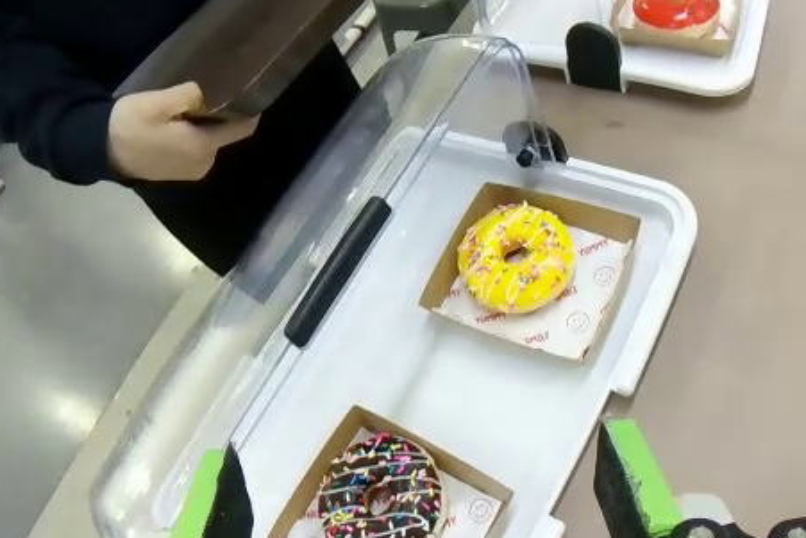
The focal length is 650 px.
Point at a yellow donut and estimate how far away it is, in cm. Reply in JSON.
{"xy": [515, 254], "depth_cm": 53.4}
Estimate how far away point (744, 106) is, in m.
0.55
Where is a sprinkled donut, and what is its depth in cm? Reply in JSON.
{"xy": [383, 469], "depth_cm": 43.4}
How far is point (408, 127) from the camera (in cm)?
40.2
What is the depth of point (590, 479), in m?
0.43
